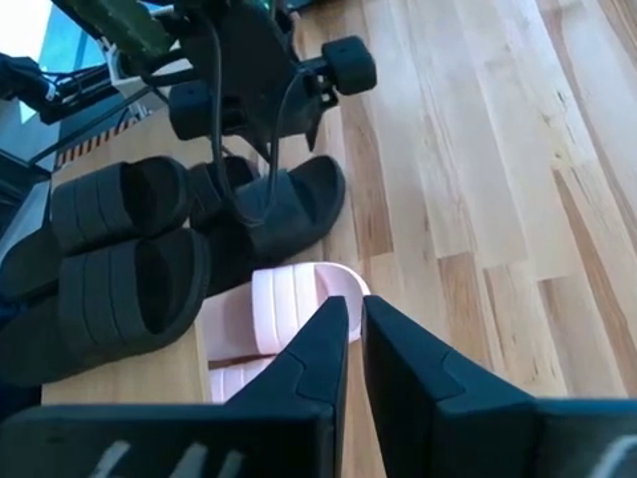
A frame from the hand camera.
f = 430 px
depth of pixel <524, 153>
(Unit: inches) The distance between the lens and pixel <524, 153> is 18.8in.
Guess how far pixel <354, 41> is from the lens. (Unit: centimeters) Pixel <354, 41> has a depth from the camera of 33.0cm.
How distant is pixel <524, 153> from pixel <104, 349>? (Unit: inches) Taking depth into account, pixel <104, 349> and pixel <524, 153> are 18.2in apart.
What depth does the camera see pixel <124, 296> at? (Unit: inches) Relative to the camera, pixel <124, 296> sits at a depth of 13.9in.
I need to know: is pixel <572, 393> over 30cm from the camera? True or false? true
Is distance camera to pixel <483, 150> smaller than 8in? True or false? false
